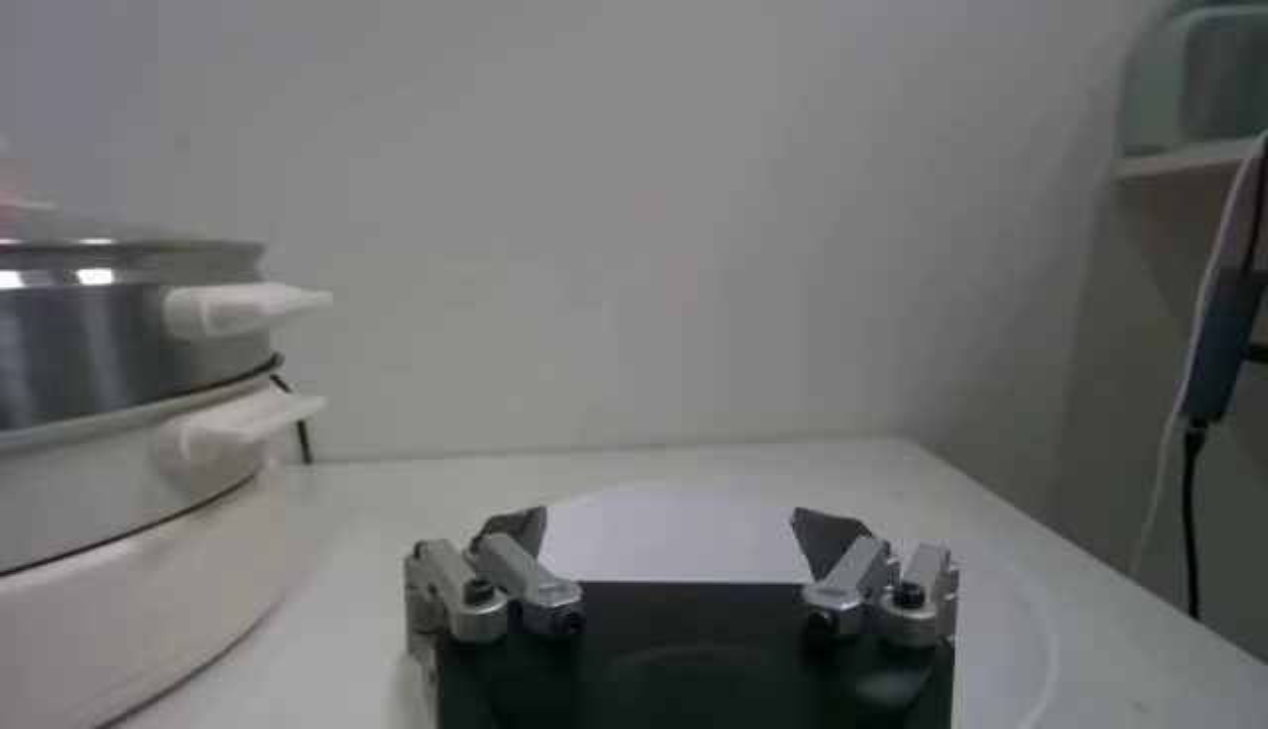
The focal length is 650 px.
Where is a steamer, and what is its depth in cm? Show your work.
Position in the image: (119, 456)
Edges: (162, 234), (162, 688)
Span in the image = 688 - 234 = 454 px
True span ≈ 21.6 cm
Depth = focal length * true span / span in the image = 650 * 21.6 / 454 = 30.9 cm
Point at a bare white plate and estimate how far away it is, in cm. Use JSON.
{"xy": [773, 537], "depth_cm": 44.9}
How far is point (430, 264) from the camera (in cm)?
63.7
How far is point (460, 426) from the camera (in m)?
0.667
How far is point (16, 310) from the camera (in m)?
0.255
